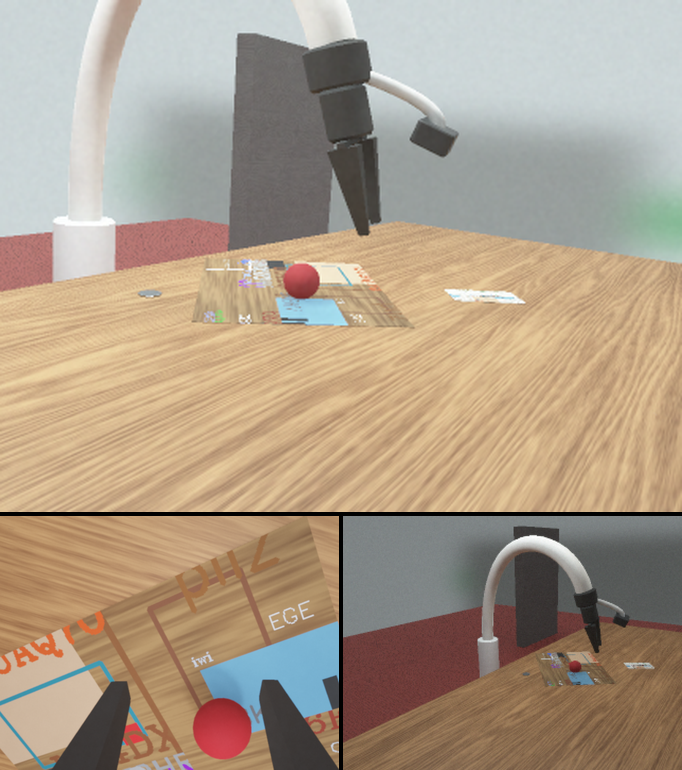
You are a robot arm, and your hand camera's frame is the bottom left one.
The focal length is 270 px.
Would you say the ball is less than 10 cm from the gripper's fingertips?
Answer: Yes
